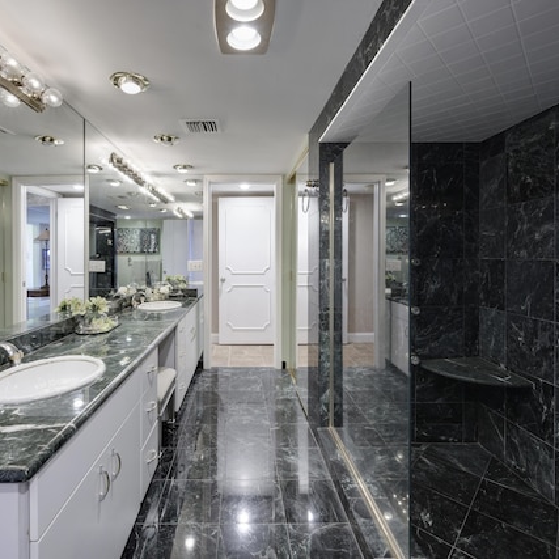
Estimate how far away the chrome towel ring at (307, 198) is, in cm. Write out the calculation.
Endpoints: (318, 180), (299, 208)
Physical size ≈ 28.0 cm
Size in pixels = √((318 - 299)² + (208 - 180)²) = 34 px
Focal length ≈ 360 px
Depth = focal length · physical size / size in pixels = 360 · 28.0 / 34 = 296.5 cm
